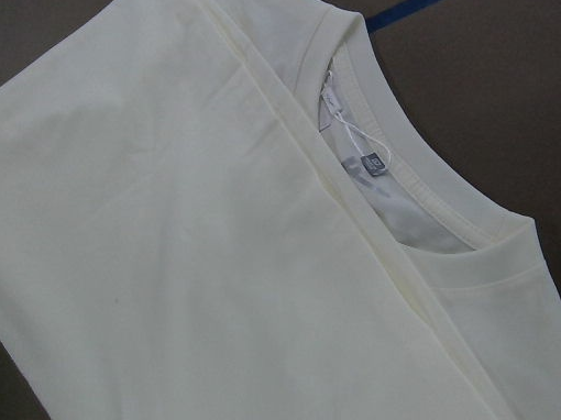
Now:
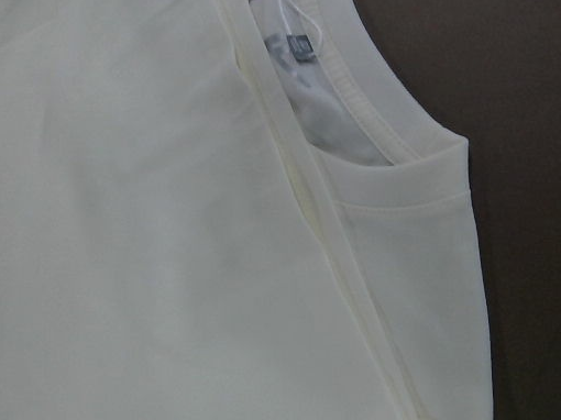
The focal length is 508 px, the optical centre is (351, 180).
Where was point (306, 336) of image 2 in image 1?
[296, 356]
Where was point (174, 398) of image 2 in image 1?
[194, 390]
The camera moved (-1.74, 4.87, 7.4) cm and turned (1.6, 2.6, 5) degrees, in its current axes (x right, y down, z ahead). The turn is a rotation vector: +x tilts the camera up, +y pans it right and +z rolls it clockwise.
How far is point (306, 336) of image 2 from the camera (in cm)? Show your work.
Match in image 1: (296, 356)
Lens distortion: small
Without the rotation = (296, 356) rotated by (-1.6, -2.6, -5) degrees = (288, 378)
Disparity in y = 378 - 336 = 42 px
Pixels from centre = 378 - 180 = 198 px
Depth = (focal length × move down - pixels from centre × move ahead) / disparity = (508 × 4.87 - 198 × 7.4) / 42 = (2473.96 - 1465.2) / 42 = 1008.76 / 42 = 24.0 cm
